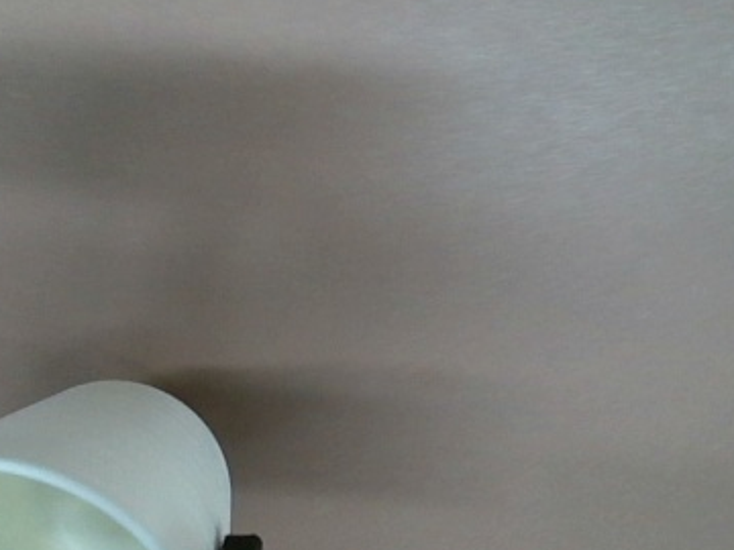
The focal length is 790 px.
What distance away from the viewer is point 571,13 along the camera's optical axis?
0.630 feet

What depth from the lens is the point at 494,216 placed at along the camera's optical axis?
201 mm

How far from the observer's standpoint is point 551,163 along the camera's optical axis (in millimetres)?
199

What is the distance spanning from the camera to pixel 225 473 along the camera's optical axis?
19.5 cm

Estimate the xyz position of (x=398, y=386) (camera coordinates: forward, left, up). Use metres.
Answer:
(0.209, -0.008, -0.029)

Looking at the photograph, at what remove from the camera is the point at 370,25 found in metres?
0.191

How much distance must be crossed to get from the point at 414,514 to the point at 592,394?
57 millimetres

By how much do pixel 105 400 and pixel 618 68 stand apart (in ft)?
0.467

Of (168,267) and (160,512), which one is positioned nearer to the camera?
(160,512)

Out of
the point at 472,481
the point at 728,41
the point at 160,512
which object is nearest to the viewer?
the point at 160,512

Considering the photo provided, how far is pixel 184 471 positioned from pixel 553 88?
0.404 feet

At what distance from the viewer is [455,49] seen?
0.193 metres

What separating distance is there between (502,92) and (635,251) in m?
0.051

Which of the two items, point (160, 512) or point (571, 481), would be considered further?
point (571, 481)

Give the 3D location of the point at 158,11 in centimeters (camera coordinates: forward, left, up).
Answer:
(18.9, 5.1, 6.5)

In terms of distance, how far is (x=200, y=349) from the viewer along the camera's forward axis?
20.6 centimetres

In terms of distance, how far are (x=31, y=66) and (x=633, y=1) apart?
0.478 feet

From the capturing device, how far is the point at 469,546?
0.718 feet

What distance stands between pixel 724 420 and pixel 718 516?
27mm

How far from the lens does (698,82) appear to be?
196 millimetres

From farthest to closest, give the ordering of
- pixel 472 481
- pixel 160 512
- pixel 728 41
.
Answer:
pixel 472 481
pixel 728 41
pixel 160 512

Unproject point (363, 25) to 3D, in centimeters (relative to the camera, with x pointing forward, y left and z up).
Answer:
(19.1, 0.1, 6.0)
